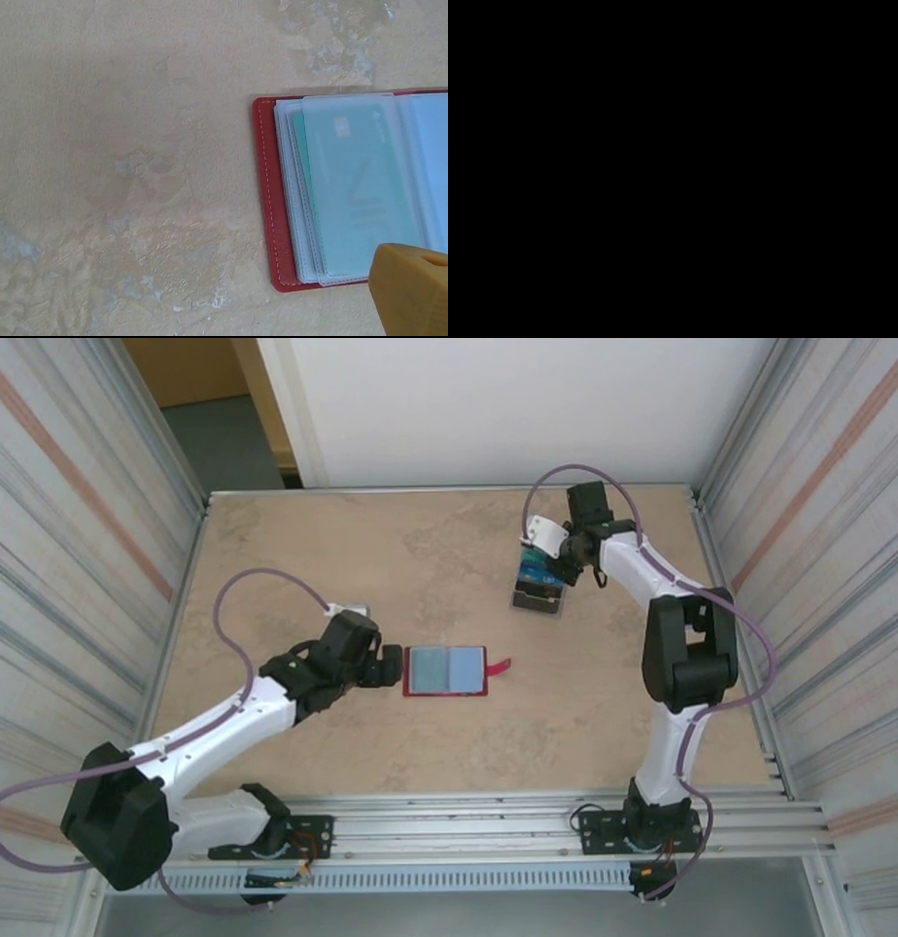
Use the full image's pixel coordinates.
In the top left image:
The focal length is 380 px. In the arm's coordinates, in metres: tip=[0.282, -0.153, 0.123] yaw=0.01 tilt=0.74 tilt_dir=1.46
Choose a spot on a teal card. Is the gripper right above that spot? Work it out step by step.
Teal card: at (354, 188)
Where the gripper would land: (154, 248)
Offset right in the picture ≈ 0.105 m
Offset up in the picture ≈ 0.031 m
Picture right, in the arm's axes = (cos(yaw), sin(yaw)) = (cos(0.01), sin(0.01)) = (1.000, 0.010)
Picture up, in the arm's axes = (-sin(yaw), cos(yaw)) = (-0.010, 1.000)
Move = offset right × picture right + offset up × picture up = 0.105 × (1.000, 0.010) + 0.031 × (-0.010, 1.000) = (0.105, 0.032) m
Target = tip + move = (0.282, -0.153) + (0.105, 0.032) = (0.387, -0.121) m
Length of the move = √(0.105² + 0.032²) = 0.110 m
Lined up (within 0.02 m)? 0.110 ≥ 0.02, so no
